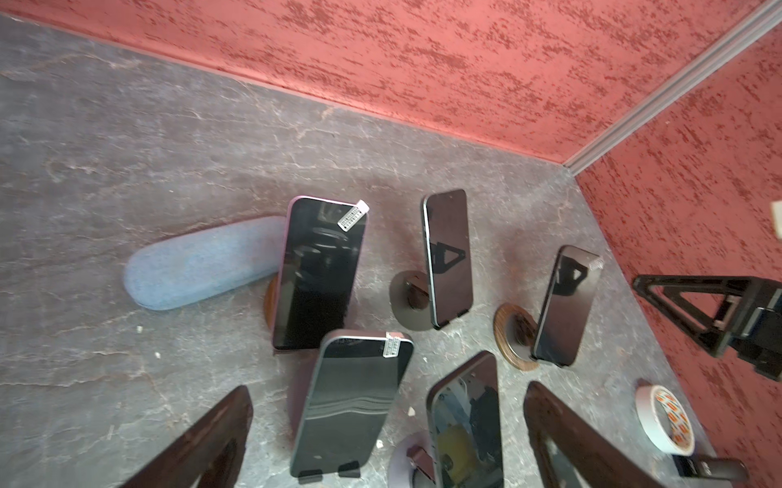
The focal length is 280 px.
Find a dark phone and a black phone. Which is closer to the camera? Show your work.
Dark phone: pixel (568, 299), depth ≈ 36.5 cm
Black phone: pixel (319, 265), depth ≈ 25.4 cm
Depths: 25.4 < 36.5
Answer: black phone
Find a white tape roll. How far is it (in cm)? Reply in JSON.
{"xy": [672, 438], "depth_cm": 46.1}
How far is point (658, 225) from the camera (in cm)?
63.6
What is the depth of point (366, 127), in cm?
51.2
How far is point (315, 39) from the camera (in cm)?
43.8
